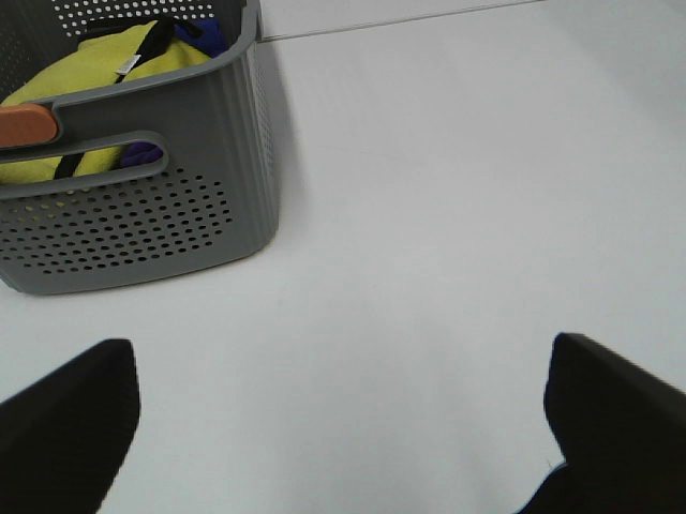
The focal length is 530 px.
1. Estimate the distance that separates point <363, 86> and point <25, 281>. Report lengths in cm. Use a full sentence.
The actual distance between point <363, 86> and point <25, 281> is close to 37.6 centimetres.
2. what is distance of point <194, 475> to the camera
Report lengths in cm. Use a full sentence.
Along the camera's viewing axis, point <194, 475> is 33.3 centimetres out.
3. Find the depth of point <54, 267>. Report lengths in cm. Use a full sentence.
From the lens, point <54, 267> is about 39.5 centimetres away.
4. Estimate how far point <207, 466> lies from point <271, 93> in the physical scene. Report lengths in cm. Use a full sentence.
The vector from point <271, 93> to point <207, 466> has a length of 39.0 centimetres.
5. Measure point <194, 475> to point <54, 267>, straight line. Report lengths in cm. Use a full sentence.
From point <194, 475> to point <54, 267> it is 18.5 centimetres.
